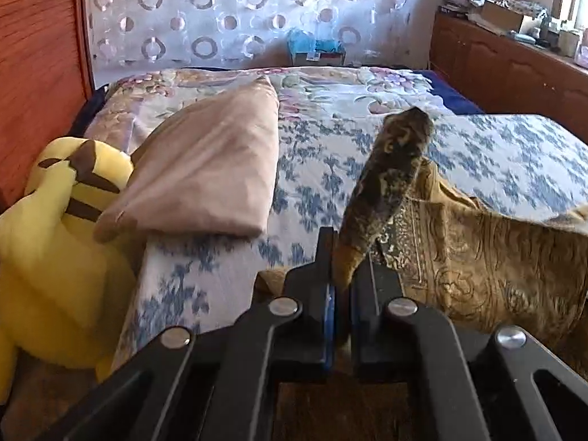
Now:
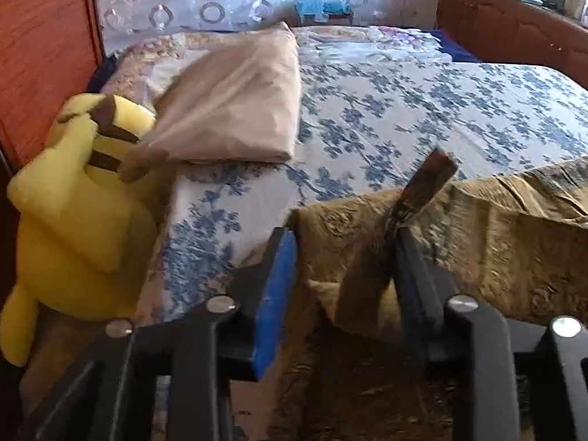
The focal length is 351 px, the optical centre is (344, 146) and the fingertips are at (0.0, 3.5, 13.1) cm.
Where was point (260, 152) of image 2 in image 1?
[231, 226]
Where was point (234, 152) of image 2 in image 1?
[204, 225]
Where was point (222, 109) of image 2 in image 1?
[194, 177]
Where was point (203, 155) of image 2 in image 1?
[173, 226]
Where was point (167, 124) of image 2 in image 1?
[138, 188]
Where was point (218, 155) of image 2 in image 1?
[188, 227]
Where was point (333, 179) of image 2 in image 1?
[306, 256]
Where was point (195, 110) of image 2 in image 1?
[167, 175]
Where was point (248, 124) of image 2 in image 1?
[220, 195]
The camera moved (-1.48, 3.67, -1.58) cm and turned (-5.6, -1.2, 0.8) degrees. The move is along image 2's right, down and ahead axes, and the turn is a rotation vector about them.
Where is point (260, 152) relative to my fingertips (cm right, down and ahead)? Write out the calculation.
In image 1: (231, 226)
Lens distortion: too large to triangulate
Depth by eye ≈ 30.6 cm
Right of the camera ≈ -7.5 cm
Down from the camera ≈ 0.5 cm
From the fingertips = (right, down, depth) - fingertips = (-7.5, 0.5, 30.6) - (0.0, 3.5, 13.1) = (-7.5, -3.0, 17.5) cm
Is that point where the fingertips would close? no
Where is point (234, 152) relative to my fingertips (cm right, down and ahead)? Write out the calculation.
In image 1: (204, 225)
Lens distortion: too large to triangulate
Depth by eye ≈ 30.1 cm
Right of the camera ≈ -9.8 cm
Down from the camera ≈ 0.5 cm
From the fingertips = (right, down, depth) - fingertips = (-9.8, 0.5, 30.1) - (0.0, 3.5, 13.1) = (-9.8, -3.0, 17.0) cm
Is that point where the fingertips would close? no
